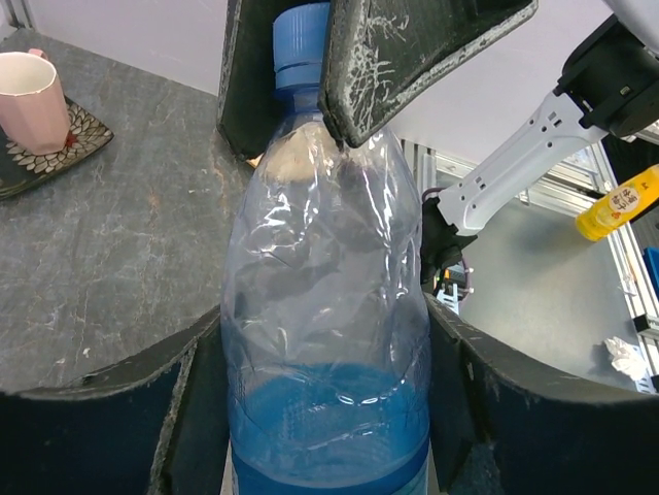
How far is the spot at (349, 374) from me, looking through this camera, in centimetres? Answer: 9.7 centimetres
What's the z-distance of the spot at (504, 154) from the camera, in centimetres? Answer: 47.5 centimetres
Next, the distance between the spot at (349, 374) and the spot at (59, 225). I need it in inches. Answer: 22.4 inches
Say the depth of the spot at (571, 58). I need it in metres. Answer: 0.409 metres
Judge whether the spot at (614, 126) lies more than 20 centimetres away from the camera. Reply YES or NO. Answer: YES
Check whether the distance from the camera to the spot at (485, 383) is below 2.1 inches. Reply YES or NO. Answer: NO
